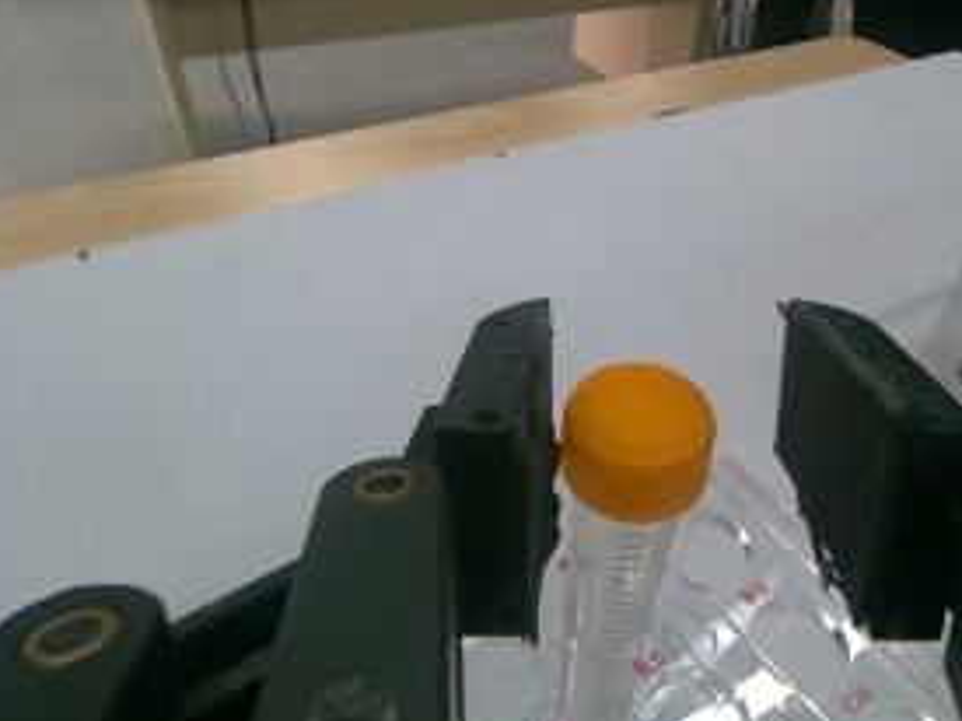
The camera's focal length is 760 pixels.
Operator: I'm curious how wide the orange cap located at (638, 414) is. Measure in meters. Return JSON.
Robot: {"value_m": 0.019}
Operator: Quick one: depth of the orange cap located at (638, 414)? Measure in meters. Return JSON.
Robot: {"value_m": 0.101}
